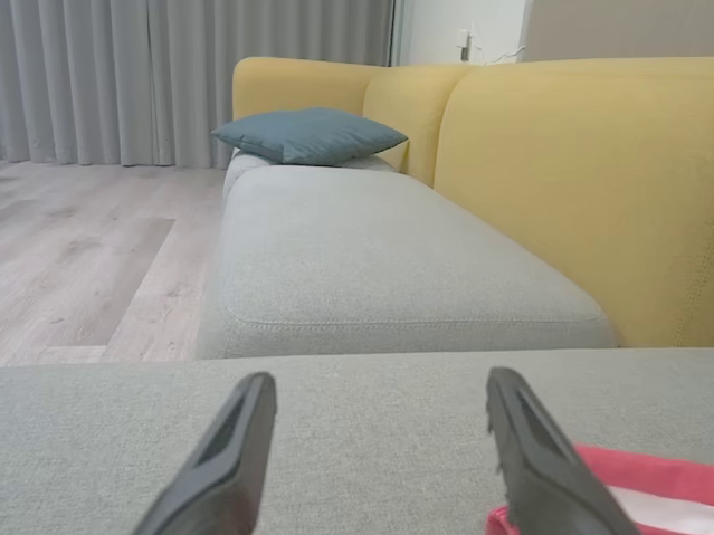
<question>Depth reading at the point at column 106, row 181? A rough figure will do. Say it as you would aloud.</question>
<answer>three hundred ten centimetres</answer>
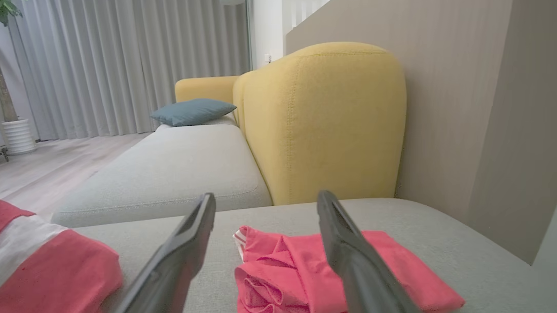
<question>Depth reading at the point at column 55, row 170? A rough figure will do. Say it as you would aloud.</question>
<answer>one hundred ninety-seven centimetres</answer>
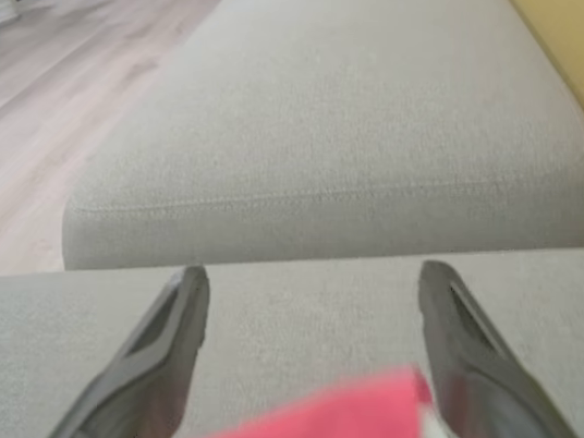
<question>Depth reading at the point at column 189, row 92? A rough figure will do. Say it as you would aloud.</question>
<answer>sixty-six centimetres</answer>
